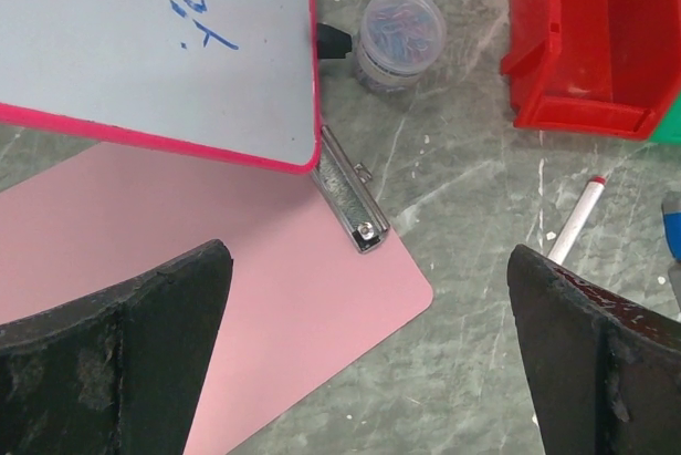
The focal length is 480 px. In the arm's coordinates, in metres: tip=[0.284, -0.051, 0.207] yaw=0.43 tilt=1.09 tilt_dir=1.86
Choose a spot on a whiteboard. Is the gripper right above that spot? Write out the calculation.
Whiteboard: at (125, 33)
Spot straight below the gripper: (306, 266)
Gap right in the image ≈ -0.092 m
Gap up in the image ≈ 0.090 m
Image right, in the arm's axes = (cos(yaw), sin(yaw)) = (cos(0.43), sin(0.43)) = (0.909, 0.417)
Image up, in the arm's axes = (-sin(yaw), cos(yaw)) = (-0.417, 0.909)
Move = gap right · image right + gap up · image up = -0.092 · (0.909, 0.417) + 0.090 · (-0.417, 0.909) = (-0.121, 0.043) m
Goal = tip + move = (0.284, -0.051) + (-0.121, 0.043) = (0.163, -0.008) m
Distance to move = √((-0.121)² + 0.043²) = 0.128 m
Lined up (within 0.02 m)? 0.128 ≥ 0.02, so no
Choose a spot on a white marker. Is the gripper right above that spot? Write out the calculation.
White marker: at (575, 223)
Spot straight below the gripper: (306, 266)
Gap right in the image ≈ 0.213 m
Gap up in the image ≈ 0.039 m
Image right, in the arm's axes = (cos(yaw), sin(yaw)) = (cos(0.43), sin(0.43)) = (0.909, 0.417)
Image up, in the arm's axes = (-sin(yaw), cos(yaw)) = (-0.417, 0.909)
Move = gap right · image right + gap up · image up = 0.213 · (0.909, 0.417) + 0.039 · (-0.417, 0.909) = (0.177, 0.124) m
Goal = tip + move = (0.284, -0.051) + (0.177, 0.124) = (0.461, 0.073) m
Distance to move = √(0.177² + 0.124²) = 0.216 m
Lined up (within 0.02 m)? 0.216 ≥ 0.02, so no
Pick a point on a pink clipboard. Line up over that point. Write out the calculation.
Pink clipboard: at (106, 216)
Spot straight below the gripper: (306, 266)
Gap right in the image ≈ -0.132 m
Gap up in the image ≈ 0.031 m
Image right, in the arm's axes = (cos(yaw), sin(yaw)) = (cos(0.43), sin(0.43)) = (0.909, 0.417)
Image up, in the arm's axes = (-sin(yaw), cos(yaw)) = (-0.417, 0.909)
Move = gap right · image right + gap up · image up = -0.132 · (0.909, 0.417) + 0.031 · (-0.417, 0.909) = (-0.133, -0.027) m
Goal = tip + move = (0.284, -0.051) + (-0.133, -0.027) = (0.151, -0.078) m
Distance to move = √((-0.133)² + (-0.027)²) = 0.136 m
Lined up before the move (within 0.02 m)? 0.136 ≥ 0.02, so no
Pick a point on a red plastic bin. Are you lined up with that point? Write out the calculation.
Red plastic bin: at (597, 62)
Spot straight below the gripper: (306, 266)
Gap right in the image ≈ 0.251 m
Gap up in the image ≈ 0.184 m
Image right, in the arm's axes = (cos(yaw), sin(yaw)) = (cos(0.43), sin(0.43)) = (0.909, 0.417)
Image up, in the arm's axes = (-sin(yaw), cos(yaw)) = (-0.417, 0.909)
Move = gap right · image right + gap up · image up = 0.251 · (0.909, 0.417) + 0.184 · (-0.417, 0.909) = (0.151, 0.272) m
Goal = tip + move = (0.284, -0.051) + (0.151, 0.272) = (0.435, 0.221) m
Distance to move = √(0.151² + 0.272²) = 0.311 m
Lined up (within 0.02 m)? 0.311 ≥ 0.02, so no
